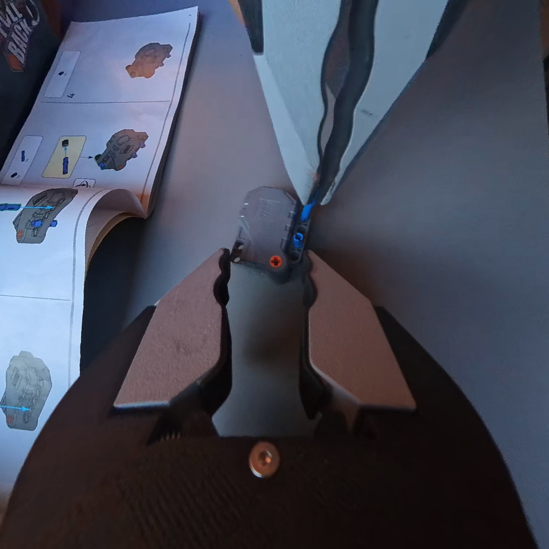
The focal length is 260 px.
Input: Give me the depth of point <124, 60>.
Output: 8.7 inches
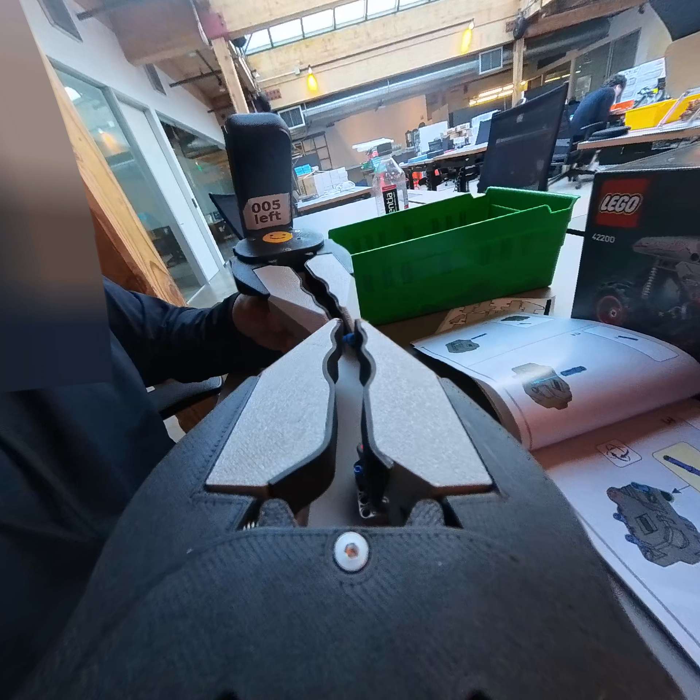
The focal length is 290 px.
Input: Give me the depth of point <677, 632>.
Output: 4.5 inches
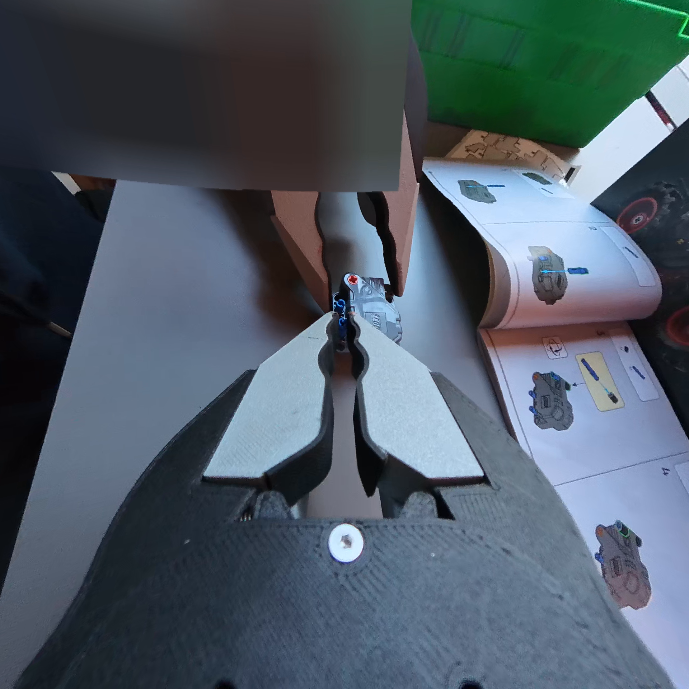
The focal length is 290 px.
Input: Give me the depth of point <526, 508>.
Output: 2.3 inches
